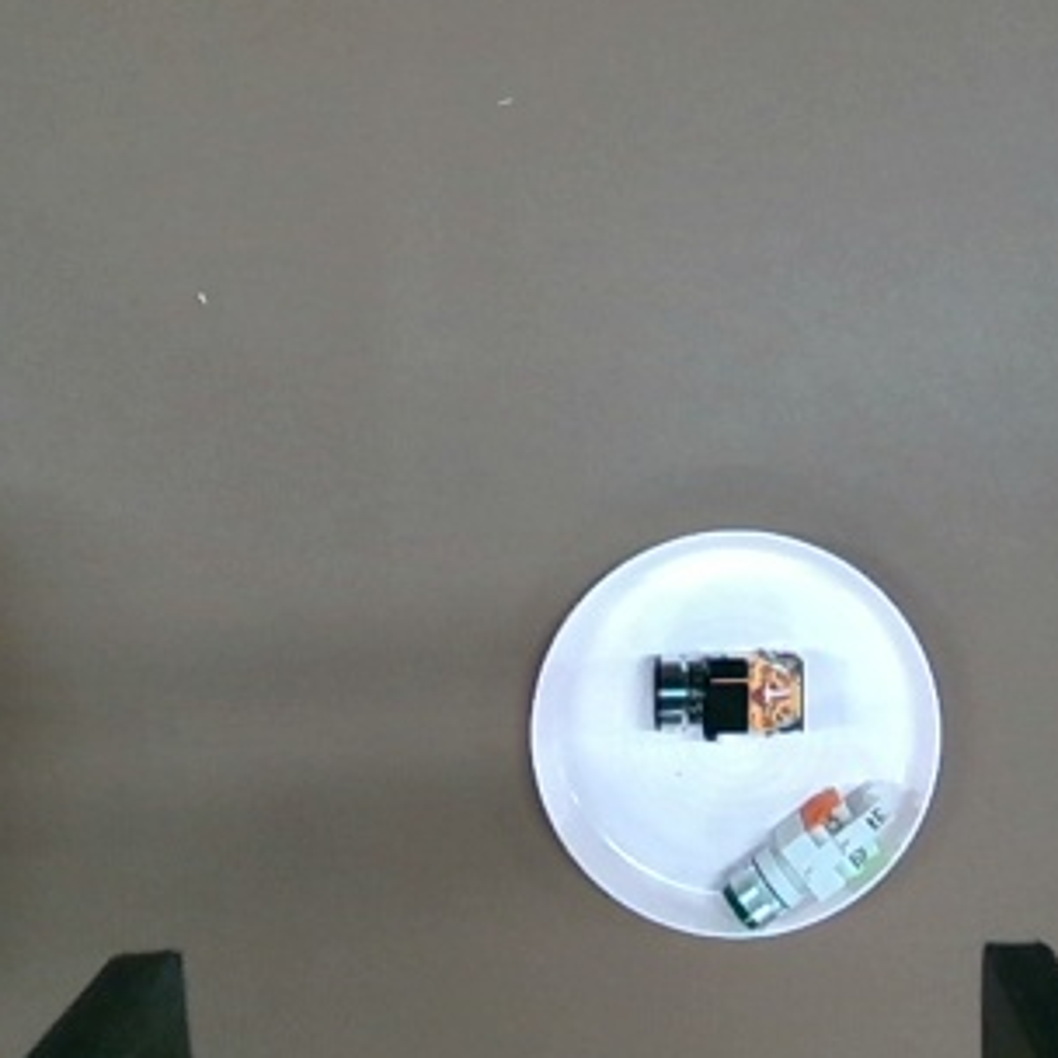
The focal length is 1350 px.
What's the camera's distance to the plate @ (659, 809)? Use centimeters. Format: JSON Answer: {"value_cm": 62}
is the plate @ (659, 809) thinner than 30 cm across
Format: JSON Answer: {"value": true}
